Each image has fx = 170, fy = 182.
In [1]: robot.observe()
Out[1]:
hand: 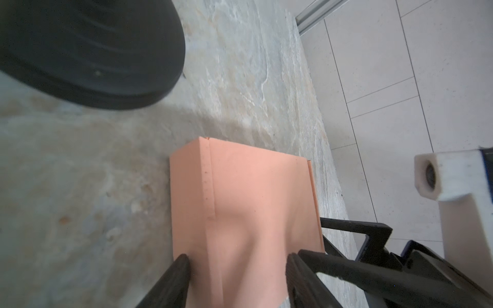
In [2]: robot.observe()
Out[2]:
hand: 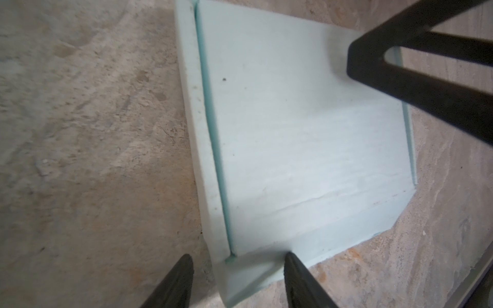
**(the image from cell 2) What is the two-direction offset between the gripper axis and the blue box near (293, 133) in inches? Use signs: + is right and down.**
(1.1, -2.4)

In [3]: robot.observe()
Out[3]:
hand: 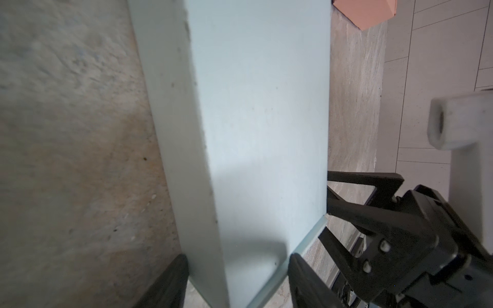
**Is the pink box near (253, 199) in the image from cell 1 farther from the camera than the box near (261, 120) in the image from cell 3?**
yes

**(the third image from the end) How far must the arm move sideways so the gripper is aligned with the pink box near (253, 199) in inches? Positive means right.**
0.5

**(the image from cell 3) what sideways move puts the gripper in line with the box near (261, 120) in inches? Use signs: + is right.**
0.4

